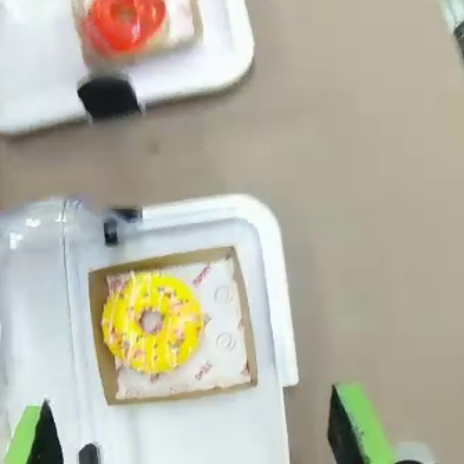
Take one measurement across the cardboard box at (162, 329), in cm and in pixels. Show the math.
True size: about 14.8 cm
Edges: (94, 340), (250, 315)
Apparent size = sqrt((250 - 94)^2 + (340 - 315)^2) = 158 px
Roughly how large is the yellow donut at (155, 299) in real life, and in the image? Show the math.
True size: about 9.0 cm
Edges: (140, 372), (164, 276)
Apparent size = sqrt((164 - 140)^2 + (372 - 276)^2) = 99 px
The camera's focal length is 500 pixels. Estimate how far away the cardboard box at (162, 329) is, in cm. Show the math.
Depth = focal length * true size / apparent size = 500 * 14.8 / 158 = 46.8 cm
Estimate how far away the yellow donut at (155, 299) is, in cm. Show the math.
Depth = focal length * true size / apparent size = 500 * 9.0 / 99 = 45.5 cm
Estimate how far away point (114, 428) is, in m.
0.475
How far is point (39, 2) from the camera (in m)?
0.543
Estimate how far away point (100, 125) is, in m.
0.522
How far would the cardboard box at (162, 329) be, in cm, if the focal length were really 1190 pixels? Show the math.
Depth = focal length * true size / apparent size = 1190 * 14.8 / 158 = 111.5 cm
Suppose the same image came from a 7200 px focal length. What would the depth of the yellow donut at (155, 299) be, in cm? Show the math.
Depth = focal length * true size / apparent size = 7200 * 9.0 / 99 = 654.5 cm
